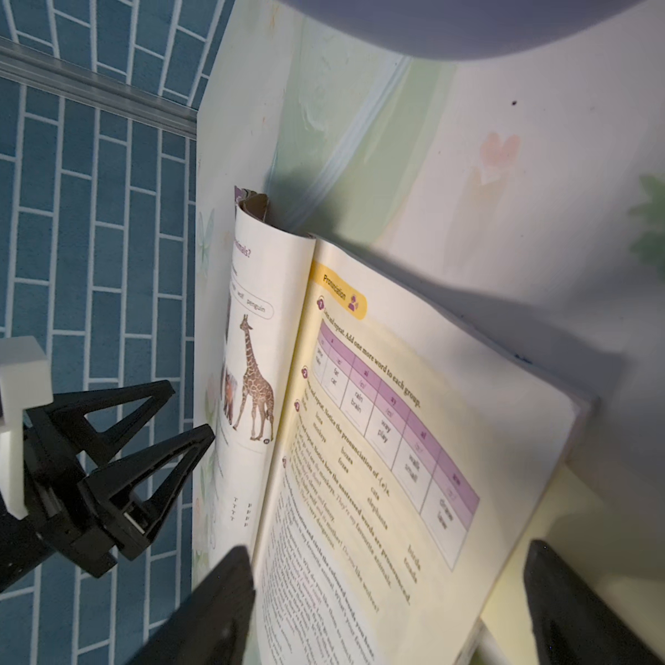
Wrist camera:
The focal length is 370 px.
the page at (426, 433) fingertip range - 5.3 cm.
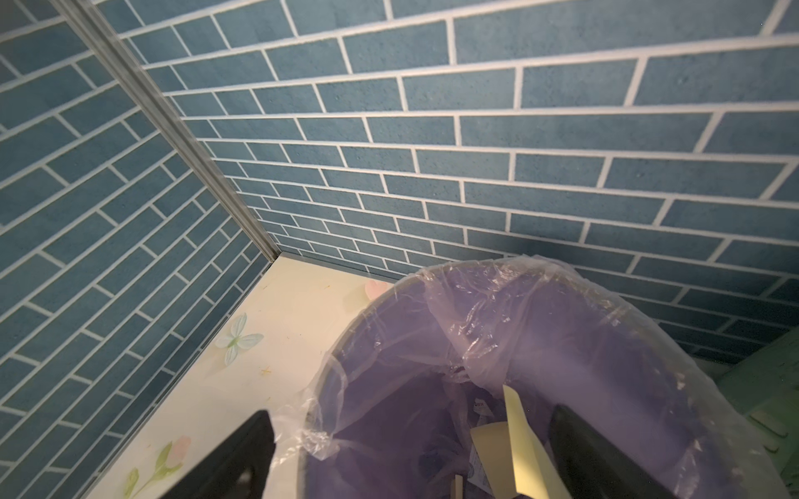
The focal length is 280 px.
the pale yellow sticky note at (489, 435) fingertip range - 30.7 cm.
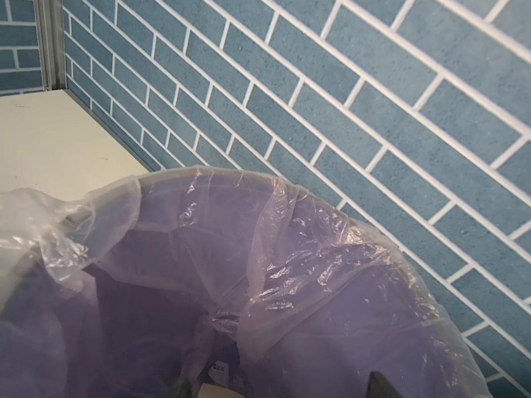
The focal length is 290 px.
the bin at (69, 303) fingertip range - 10.5 cm.
